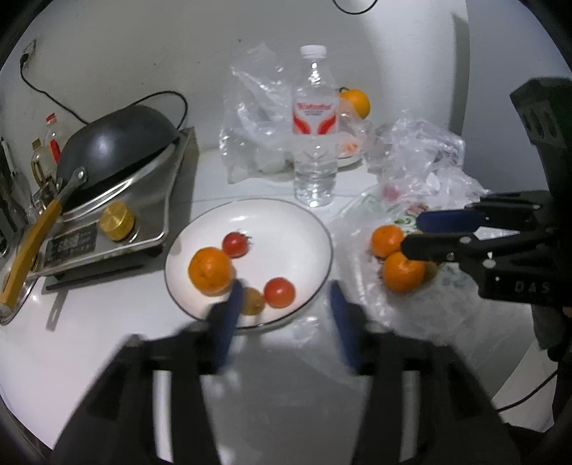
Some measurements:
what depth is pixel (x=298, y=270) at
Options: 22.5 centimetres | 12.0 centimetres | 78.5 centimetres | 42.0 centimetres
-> 22.5 centimetres
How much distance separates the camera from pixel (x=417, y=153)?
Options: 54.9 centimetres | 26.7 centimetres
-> 26.7 centimetres
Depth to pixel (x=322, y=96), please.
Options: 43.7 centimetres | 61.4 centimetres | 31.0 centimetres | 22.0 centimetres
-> 22.0 centimetres
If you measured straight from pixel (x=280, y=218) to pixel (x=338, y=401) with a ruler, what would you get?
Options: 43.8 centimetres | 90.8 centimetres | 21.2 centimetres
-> 21.2 centimetres
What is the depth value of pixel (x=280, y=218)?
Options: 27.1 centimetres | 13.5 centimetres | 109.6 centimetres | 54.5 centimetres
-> 27.1 centimetres
